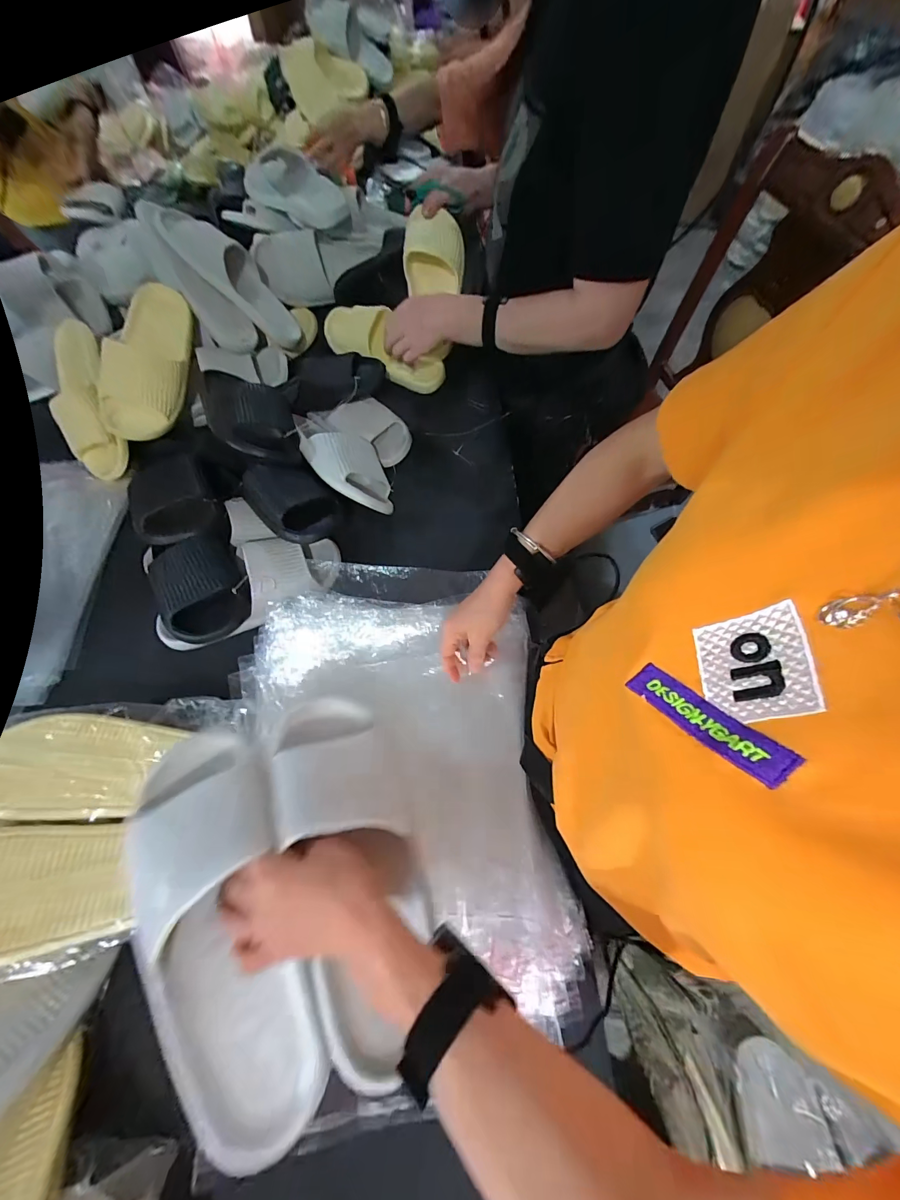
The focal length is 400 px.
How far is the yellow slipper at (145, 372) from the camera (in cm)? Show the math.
Opposite edges: (156, 282), (132, 443)
Real size parallel to the image plane ≈ 28.2 cm
Apparent size = sqrt((156 - 132)^2 + (443 - 282)^2) = 163 px
Distance = focal length * real size / apparent size = 400 * 28.2 / 163 = 69.2 cm
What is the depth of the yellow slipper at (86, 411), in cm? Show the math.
Opposite edges: (62, 322), (107, 482)
Real size parallel to the image plane ≈ 28.6 cm
Apparent size = sqrt((107 - 62)^2 + (482 - 322)^2) = 166 px
Distance = focal length * real size / apparent size = 400 * 28.6 / 166 = 68.9 cm
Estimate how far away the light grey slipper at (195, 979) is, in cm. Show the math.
Opposite edges: (174, 746), (267, 1169)
Real size parallel to the image plane ≈ 33.5 cm
Apparent size = sqrt((267 - 174)^2 + (1169 - 746)^2) = 433 px
Distance = focal length * real size / apparent size = 400 * 33.5 / 433 = 30.9 cm
